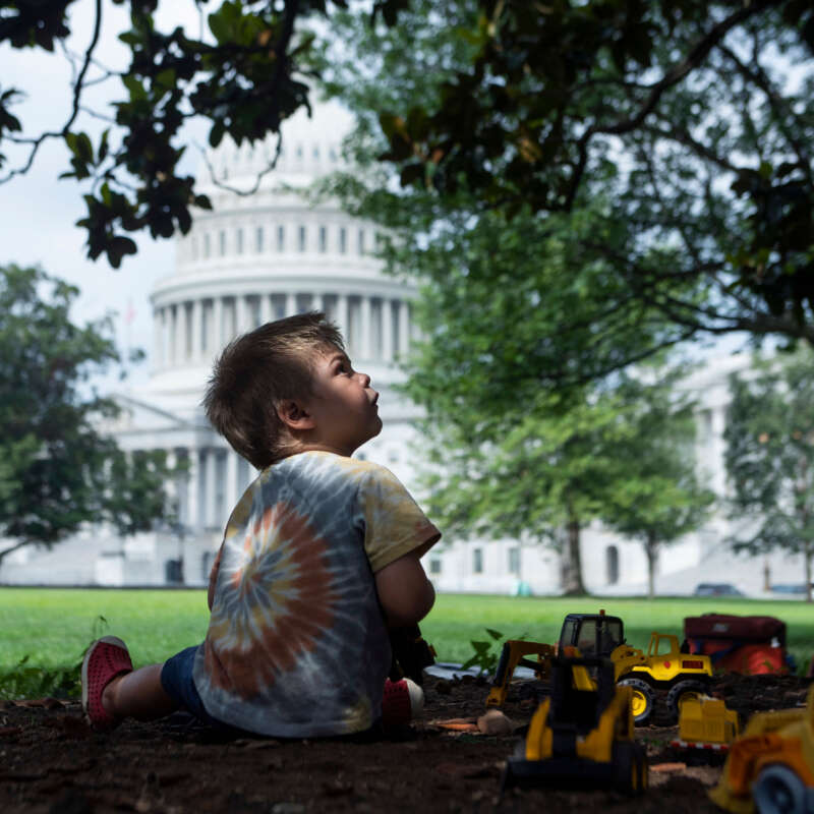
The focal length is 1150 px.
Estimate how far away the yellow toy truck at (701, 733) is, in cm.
253.9
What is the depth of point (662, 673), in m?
3.682
